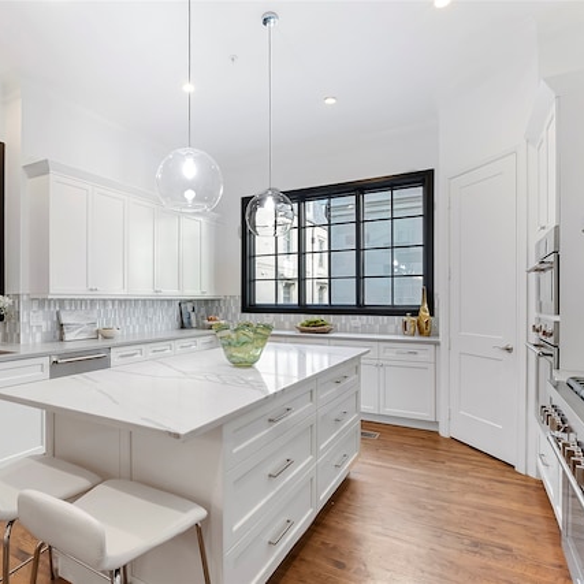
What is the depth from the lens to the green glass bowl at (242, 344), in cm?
240.8
